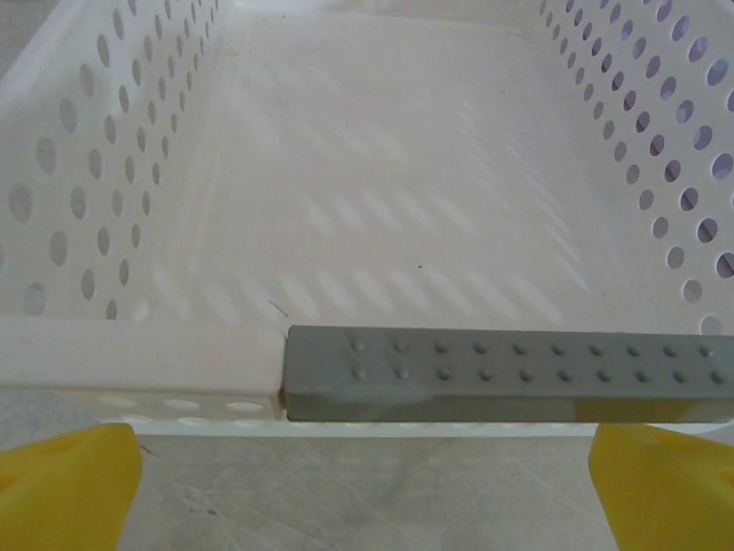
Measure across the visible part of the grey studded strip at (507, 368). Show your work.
Actual size ≈ 1.5 cm
Edge pixels: (507, 330), (507, 421)
Apparent size = 421 − 330 = 91 px
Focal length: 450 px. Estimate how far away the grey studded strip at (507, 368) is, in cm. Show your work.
Distance = focal length × actual size / apparent size = 450 × 1.5 / 91 = 7.4 cm
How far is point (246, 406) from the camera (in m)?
0.07
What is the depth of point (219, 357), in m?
0.07
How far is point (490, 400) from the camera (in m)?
0.07
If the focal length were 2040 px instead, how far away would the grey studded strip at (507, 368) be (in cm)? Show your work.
Distance = focal length × actual size / apparent size = 2040 × 1.5 / 91 = 33.6 cm
